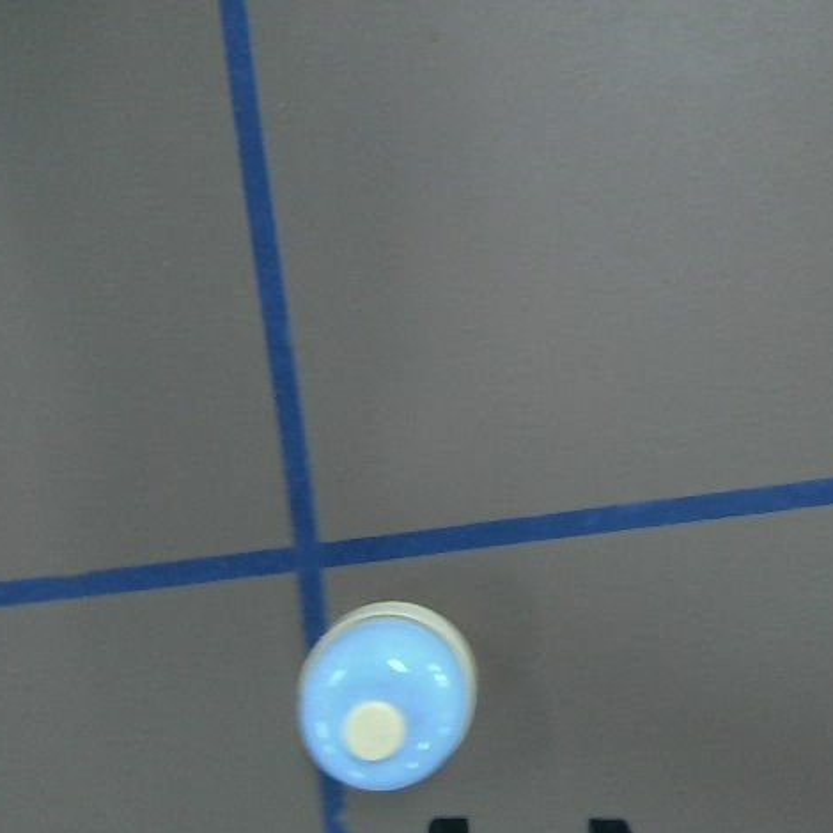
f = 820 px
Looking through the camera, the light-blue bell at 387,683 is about 11 inches away.
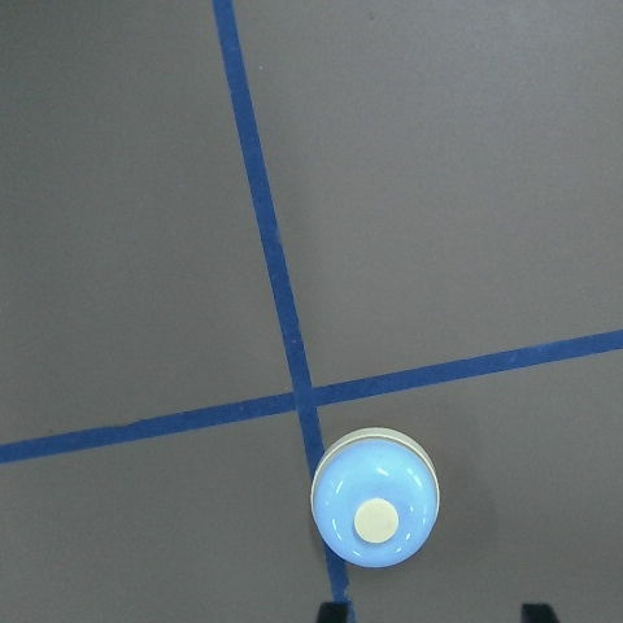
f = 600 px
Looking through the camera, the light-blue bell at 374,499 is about 11 inches away.
